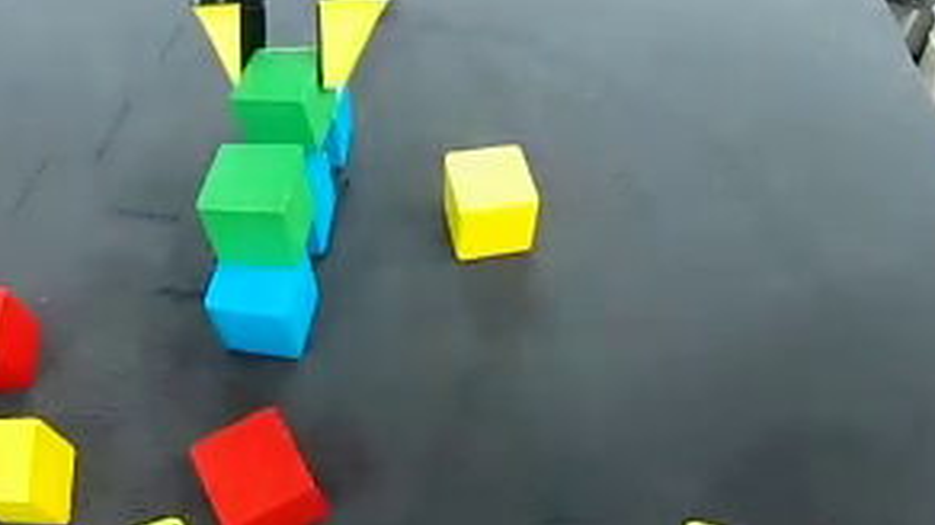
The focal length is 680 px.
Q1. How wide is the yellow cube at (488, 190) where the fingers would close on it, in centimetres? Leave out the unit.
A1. 3.5

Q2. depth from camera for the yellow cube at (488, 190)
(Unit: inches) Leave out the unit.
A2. 9.7

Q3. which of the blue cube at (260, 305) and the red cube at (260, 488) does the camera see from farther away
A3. blue cube

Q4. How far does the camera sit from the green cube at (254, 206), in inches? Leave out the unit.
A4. 8.1

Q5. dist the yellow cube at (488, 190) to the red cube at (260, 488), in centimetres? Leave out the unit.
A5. 13.2

